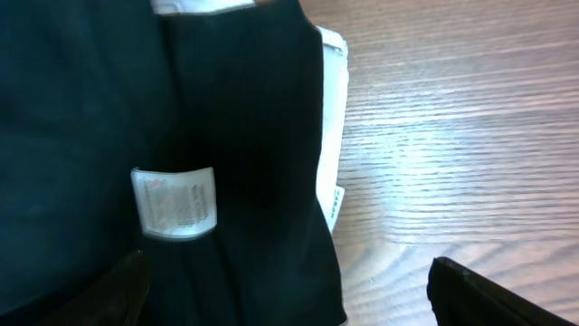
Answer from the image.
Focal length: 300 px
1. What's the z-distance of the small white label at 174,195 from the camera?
4.5 inches.
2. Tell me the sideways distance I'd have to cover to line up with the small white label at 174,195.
Left by 1.7 inches.
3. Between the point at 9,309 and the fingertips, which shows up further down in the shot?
The point at 9,309.
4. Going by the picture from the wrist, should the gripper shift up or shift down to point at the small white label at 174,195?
Up.
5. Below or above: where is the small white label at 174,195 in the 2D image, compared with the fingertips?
Above.
